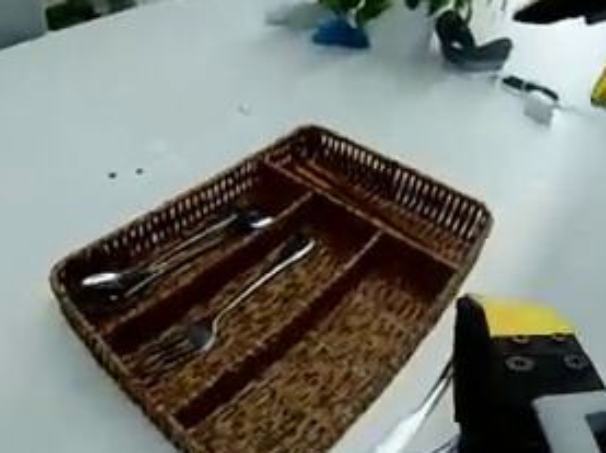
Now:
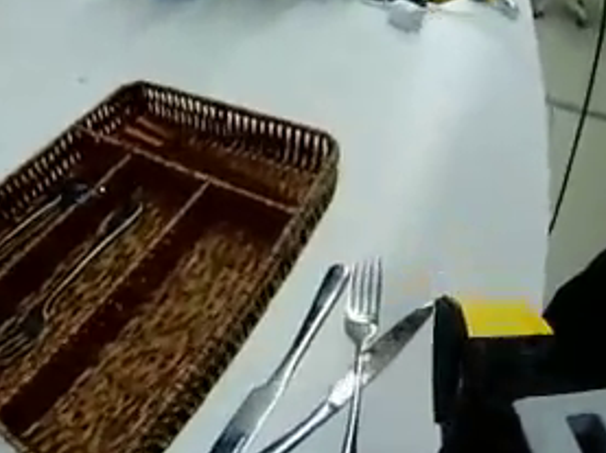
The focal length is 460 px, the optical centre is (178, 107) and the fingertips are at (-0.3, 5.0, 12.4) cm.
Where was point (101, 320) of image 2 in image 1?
[279, 341]
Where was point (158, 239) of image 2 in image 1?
[337, 275]
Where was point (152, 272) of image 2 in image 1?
[322, 304]
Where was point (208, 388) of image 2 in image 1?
[358, 414]
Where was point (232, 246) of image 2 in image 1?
[393, 291]
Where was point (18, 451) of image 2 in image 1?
[182, 452]
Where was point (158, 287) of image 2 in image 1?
[324, 318]
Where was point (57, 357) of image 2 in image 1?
[236, 369]
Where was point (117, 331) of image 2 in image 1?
[285, 352]
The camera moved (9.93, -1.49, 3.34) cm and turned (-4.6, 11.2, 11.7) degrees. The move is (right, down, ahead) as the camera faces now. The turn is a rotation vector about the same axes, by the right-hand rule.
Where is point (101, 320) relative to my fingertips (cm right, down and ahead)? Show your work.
In image 1: (279, 341)
Lens distortion: too large to triangulate
Depth ≈ 30.0 cm
Right of the camera ≈ -5.5 cm
Down from the camera ≈ 15.2 cm
From the fingertips = (right, down, depth) − fingertips = (-5.5, 15.2, 30.0) − (-0.3, 5.0, 12.4) = (-5.2, 10.2, 17.6) cm
Between the fingers? no
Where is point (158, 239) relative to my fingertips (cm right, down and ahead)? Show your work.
In image 1: (337, 275)
Lens distortion: too large to triangulate
Depth ≈ 33.9 cm
Right of the camera ≈ -1.5 cm
Down from the camera ≈ 10.0 cm
From the fingertips = (right, down, depth) − fingertips = (-1.5, 10.0, 33.9) − (-0.3, 5.0, 12.4) = (-1.2, 5.0, 21.5) cm
Between the fingers? no
